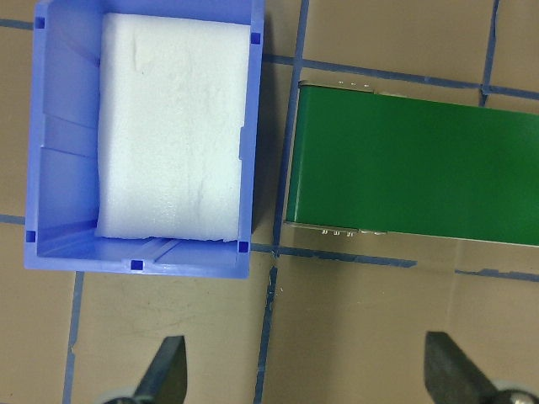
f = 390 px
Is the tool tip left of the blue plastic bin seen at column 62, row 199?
No.
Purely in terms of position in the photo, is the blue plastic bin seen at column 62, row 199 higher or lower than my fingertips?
Higher.
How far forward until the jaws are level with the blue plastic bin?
Roughly 23.3 cm.
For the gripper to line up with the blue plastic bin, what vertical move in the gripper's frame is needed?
3.5 cm up.
